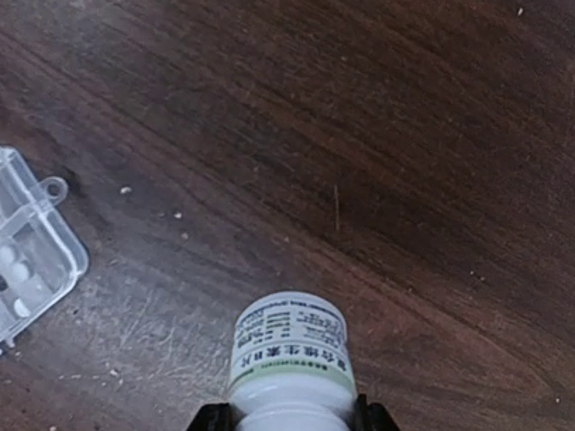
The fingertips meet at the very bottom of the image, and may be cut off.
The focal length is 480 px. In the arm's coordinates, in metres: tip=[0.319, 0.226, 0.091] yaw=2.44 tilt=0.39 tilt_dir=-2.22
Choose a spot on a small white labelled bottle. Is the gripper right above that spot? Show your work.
Small white labelled bottle: pixel (289, 378)
Where the gripper would land: (292, 425)
Error right in the image ≈ 0.000 m
Error up in the image ≈ 0.014 m
Image right, in the arm's axes = (cos(yaw), sin(yaw)) = (cos(2.44), sin(2.44)) = (-0.764, 0.645)
Image up, in the arm's axes = (-sin(yaw), cos(yaw)) = (-0.645, -0.764)
Move = error right · image right + error up · image up = 0.000 · (-0.764, 0.645) + 0.014 · (-0.645, -0.764) = (-0.009, -0.011) m
New position = tip + move = (0.319, 0.226) + (-0.009, -0.011) = (0.310, 0.215) m
Distance to move = √((-0.009)² + (-0.011)²) = 0.014 m
Lined up (within 0.02 m)? 0.014 < 0.02, so yes
